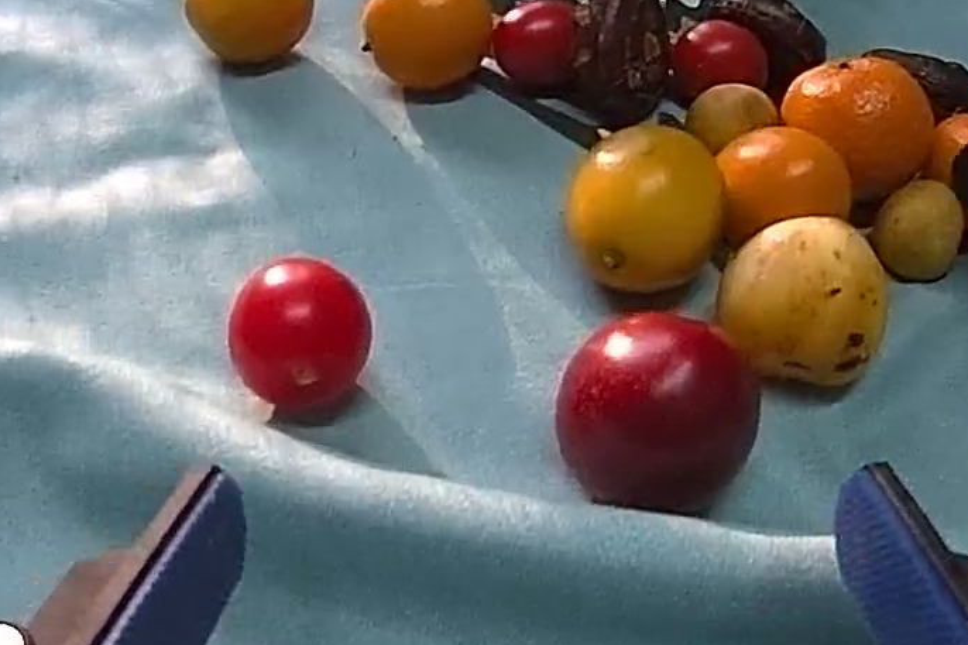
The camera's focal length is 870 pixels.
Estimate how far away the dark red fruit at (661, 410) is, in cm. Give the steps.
True span ≈ 3.9 cm
Edge pixels: (554, 397), (759, 423)
Span in pixels = √((759 − 554)² + (423 − 397)²) = 207 px
Distance = focal length × true span ÷ span in pixels = 870 × 3.9 ÷ 207 = 16.4 cm
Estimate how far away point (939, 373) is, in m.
0.199
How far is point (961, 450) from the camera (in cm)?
18.2
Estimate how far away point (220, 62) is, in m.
0.260
